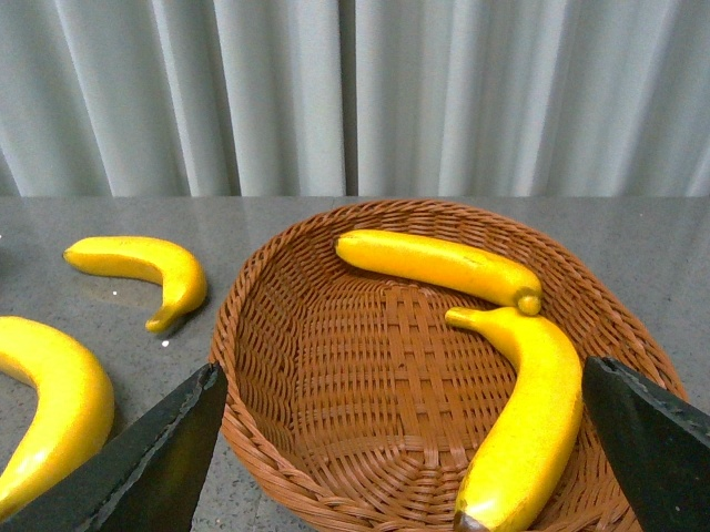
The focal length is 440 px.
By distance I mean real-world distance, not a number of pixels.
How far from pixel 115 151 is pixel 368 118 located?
0.357 metres

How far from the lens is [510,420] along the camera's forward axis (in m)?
0.230

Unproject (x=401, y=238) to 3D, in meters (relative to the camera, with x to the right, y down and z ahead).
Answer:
(0.041, -0.029, 0.395)

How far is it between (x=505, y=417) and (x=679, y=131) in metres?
0.603

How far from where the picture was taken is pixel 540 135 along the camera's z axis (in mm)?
603

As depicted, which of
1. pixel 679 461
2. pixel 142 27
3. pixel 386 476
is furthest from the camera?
pixel 142 27

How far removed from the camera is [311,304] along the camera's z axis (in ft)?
1.238

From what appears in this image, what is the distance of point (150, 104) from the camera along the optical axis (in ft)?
2.001

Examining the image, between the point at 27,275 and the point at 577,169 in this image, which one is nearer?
the point at 27,275

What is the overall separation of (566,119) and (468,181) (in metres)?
0.157

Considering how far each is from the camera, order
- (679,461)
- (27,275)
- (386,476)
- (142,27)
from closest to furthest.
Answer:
(679,461)
(386,476)
(27,275)
(142,27)

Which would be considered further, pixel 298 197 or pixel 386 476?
pixel 298 197

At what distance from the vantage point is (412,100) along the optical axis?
0.603 m

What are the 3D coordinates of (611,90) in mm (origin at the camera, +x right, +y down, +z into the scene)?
(346, -244, 590)

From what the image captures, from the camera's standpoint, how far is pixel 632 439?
0.085m

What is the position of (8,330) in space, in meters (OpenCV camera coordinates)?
(-0.240, 0.041, 0.302)

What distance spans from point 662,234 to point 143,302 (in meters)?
0.586

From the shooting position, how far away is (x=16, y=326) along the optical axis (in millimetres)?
307

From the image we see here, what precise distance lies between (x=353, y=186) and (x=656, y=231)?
39.8cm

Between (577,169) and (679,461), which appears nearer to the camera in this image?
(679,461)

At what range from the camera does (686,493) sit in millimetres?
74

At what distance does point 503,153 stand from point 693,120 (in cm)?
25.7

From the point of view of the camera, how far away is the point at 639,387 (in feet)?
0.277
